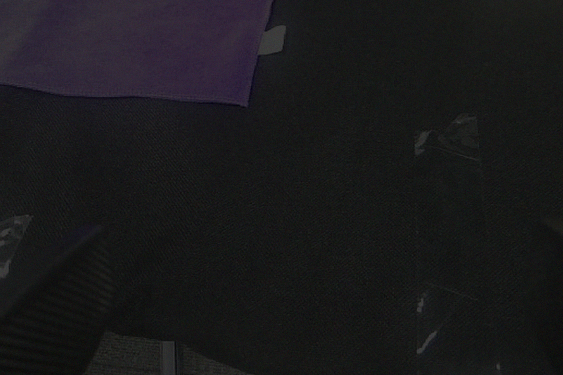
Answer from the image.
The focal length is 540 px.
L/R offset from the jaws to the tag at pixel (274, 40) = 27 millimeters to the left
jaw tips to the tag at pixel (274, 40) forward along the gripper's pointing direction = 330 millimeters
